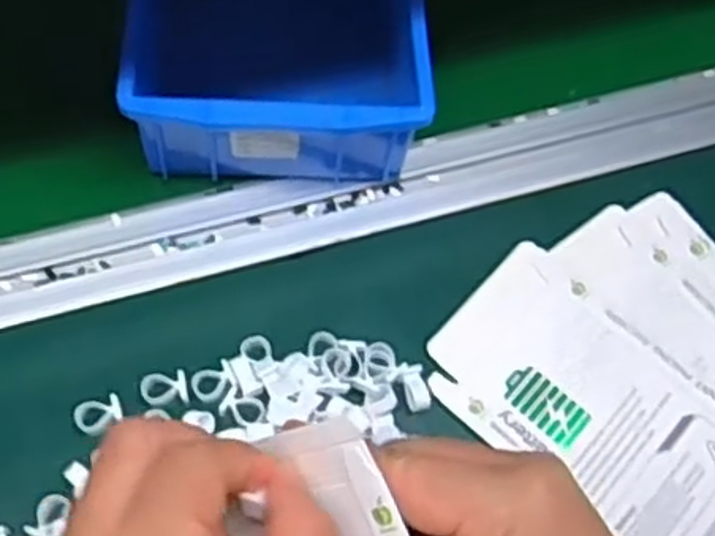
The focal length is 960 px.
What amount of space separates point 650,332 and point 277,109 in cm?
19.3

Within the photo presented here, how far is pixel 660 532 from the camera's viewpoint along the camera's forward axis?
396 mm

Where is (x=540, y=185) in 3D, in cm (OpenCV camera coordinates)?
(8.9, -4.0, 46.6)

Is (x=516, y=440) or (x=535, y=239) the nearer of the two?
(x=516, y=440)

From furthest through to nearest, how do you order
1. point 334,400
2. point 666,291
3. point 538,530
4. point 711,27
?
1. point 711,27
2. point 666,291
3. point 334,400
4. point 538,530

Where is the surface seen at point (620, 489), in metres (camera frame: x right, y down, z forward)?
(0.111, 0.093, 0.403)

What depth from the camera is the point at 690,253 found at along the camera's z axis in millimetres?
451

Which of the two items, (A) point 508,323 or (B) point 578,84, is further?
(B) point 578,84

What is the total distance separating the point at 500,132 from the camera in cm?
48.6

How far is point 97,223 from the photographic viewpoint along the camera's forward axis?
43.7 centimetres

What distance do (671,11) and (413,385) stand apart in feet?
0.95

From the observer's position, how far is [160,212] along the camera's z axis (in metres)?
0.45

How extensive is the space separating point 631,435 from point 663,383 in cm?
2.8

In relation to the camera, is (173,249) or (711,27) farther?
(711,27)

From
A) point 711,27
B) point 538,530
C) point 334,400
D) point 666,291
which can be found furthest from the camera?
point 711,27

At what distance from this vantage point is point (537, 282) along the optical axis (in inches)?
17.15

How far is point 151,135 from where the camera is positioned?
16.56 inches

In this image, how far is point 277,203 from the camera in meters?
0.46

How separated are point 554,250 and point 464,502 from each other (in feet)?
0.63

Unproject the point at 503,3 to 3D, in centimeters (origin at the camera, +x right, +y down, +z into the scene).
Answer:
(9.2, -16.6, 60.0)

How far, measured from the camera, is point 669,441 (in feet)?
1.35

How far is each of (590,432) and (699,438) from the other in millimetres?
47

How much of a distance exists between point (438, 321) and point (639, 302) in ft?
0.30
